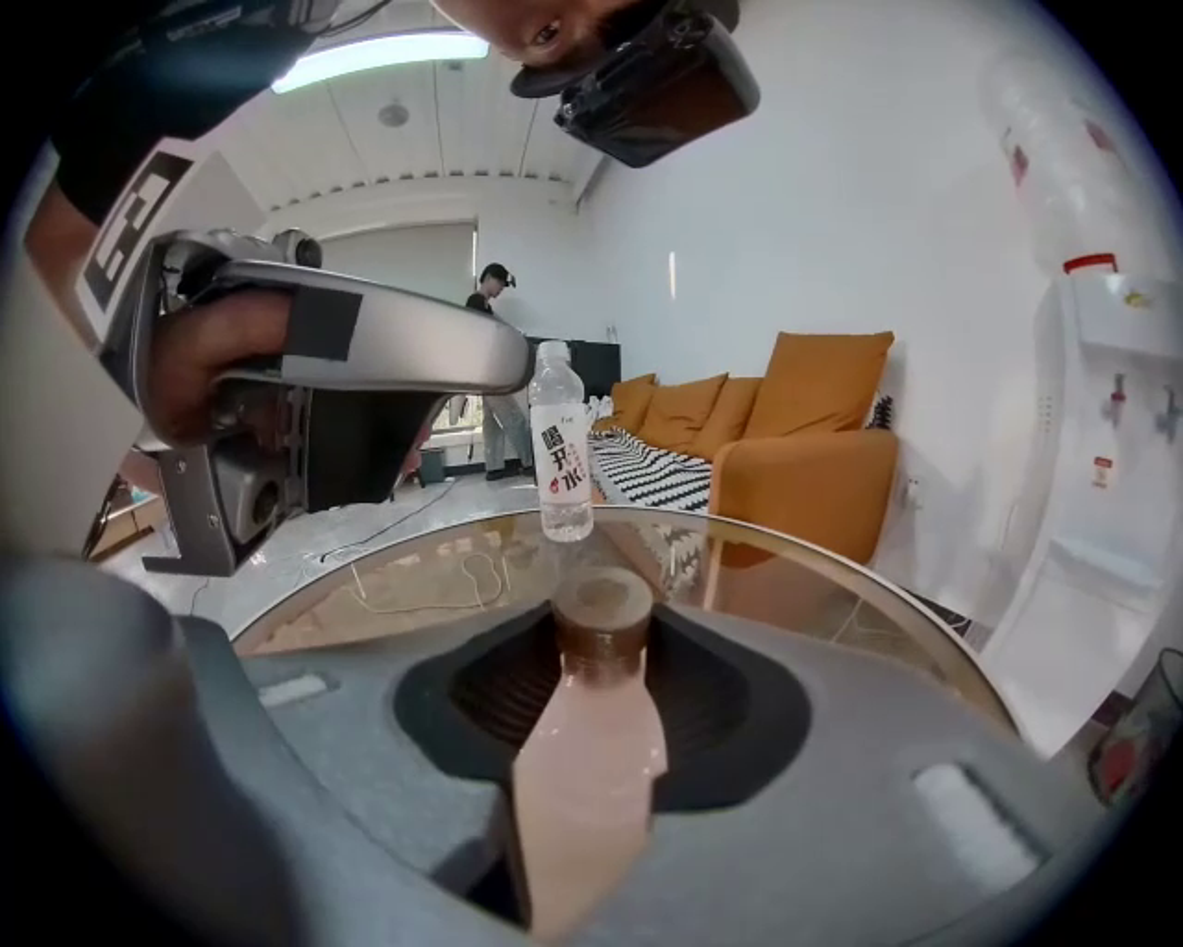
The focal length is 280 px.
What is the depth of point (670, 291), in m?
1.483
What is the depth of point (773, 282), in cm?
87.4
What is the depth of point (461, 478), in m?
2.560
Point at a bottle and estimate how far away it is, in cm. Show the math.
Position in the image: (561, 426)
Edge pixels: (532, 443), (586, 439)
Size in the image = sqrt((586 - 532)^2 + (443 - 439)^2) = 54 px
True size ≈ 6.2 cm
Distance from the camera = focal length * true size / size in the image = 280 * 6.2 / 54 = 32.1 cm
